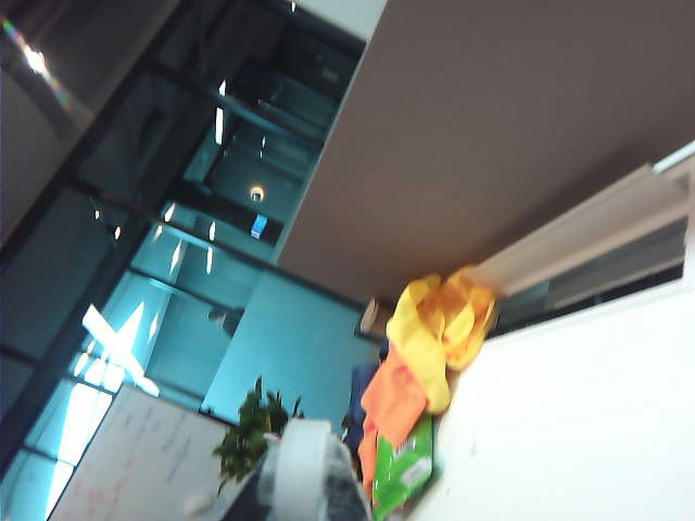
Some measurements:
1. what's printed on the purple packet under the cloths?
The packet is green, not purple, and its print isn't readable.
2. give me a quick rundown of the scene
It's a tilted view of an indoor office-like space with dark-framed glass panels and a whiteboard with writing on it. Brightly colored cloths and a green packet sit beside a large white surface. A plant is visible in the background, and a blurry white and grey object is at the bottom edge.
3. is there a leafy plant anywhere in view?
Yes, there's a leafy green plant near the whiteboard.
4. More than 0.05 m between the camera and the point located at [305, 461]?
Yes.
